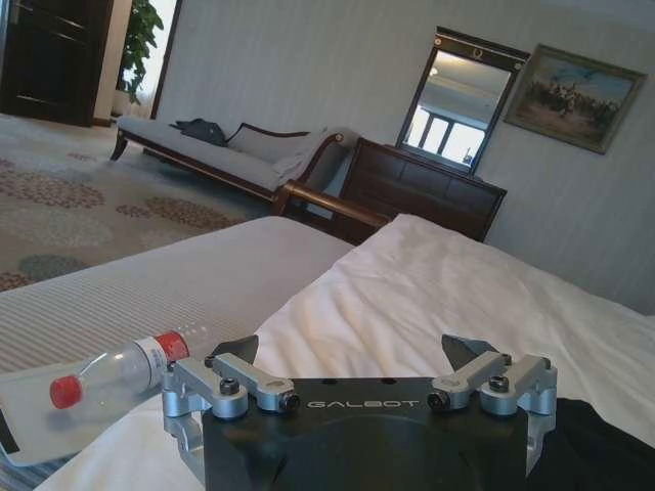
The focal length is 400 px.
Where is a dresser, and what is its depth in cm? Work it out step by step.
Position in the image: (390, 181)
Opposite edges: (350, 166), (493, 218)
Size in the image = √((493 - 350)² + (218 - 166)²) = 152 px
True size ≈ 110.9 cm
Distance = focal length · true size / size in the image = 400 · 110.9 / 152 = 291.8 cm
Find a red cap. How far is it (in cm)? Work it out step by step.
Position in the image: (67, 388)
Opposite edges: (62, 378), (70, 406)
Size in the image = √((70 - 62)² + (406 - 378)²) = 29 px
True size ≈ 3.1 cm
Distance = focal length · true size / size in the image = 400 · 3.1 / 29 = 42.8 cm
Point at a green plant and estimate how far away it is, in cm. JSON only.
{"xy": [144, 17], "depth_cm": 440.9}
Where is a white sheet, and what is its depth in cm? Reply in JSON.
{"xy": [374, 317], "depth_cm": 52.7}
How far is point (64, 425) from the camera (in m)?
0.416
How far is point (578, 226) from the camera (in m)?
3.132
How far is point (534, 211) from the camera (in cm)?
319.2
